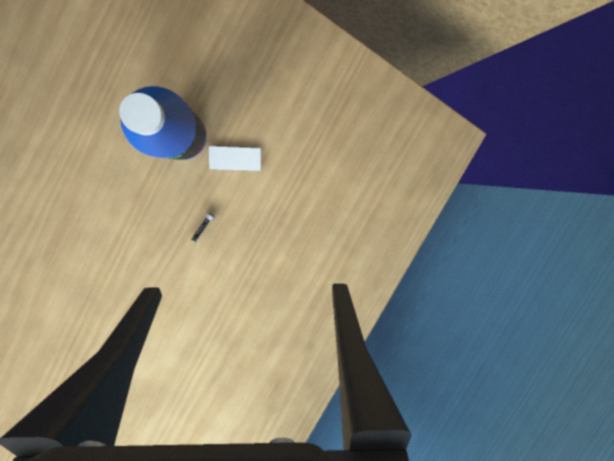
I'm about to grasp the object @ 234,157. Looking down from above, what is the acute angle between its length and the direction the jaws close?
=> 3°.
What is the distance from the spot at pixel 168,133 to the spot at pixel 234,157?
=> 0.15 metres.
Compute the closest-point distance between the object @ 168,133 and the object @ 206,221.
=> 0.07 metres.
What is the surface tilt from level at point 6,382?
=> 0°.
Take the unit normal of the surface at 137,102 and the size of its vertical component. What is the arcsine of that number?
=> 90°.
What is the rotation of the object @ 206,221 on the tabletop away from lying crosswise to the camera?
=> 54°.
